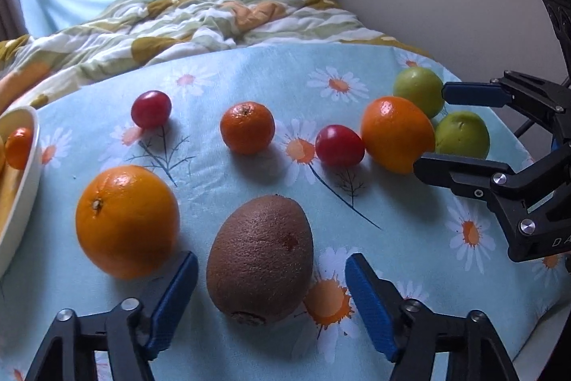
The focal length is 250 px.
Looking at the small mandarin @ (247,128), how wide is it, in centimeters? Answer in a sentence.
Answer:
To fit around the small mandarin @ (247,128), the fingers should spread 3.5 centimeters.
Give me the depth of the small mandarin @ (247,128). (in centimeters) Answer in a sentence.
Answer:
Looking through the camera, the small mandarin @ (247,128) is about 14.8 centimeters away.
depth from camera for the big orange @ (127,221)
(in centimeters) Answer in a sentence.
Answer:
The big orange @ (127,221) is at a depth of 9.2 centimeters.
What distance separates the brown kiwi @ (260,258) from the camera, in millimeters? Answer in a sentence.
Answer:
Measured from the camera, the brown kiwi @ (260,258) is 99 millimeters away.
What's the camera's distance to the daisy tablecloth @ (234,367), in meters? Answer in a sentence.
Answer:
The daisy tablecloth @ (234,367) has a depth from the camera of 0.103 meters.
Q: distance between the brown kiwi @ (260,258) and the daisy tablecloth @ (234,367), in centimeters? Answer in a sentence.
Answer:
The direct distance between the brown kiwi @ (260,258) and the daisy tablecloth @ (234,367) works out to 6.5 centimeters.
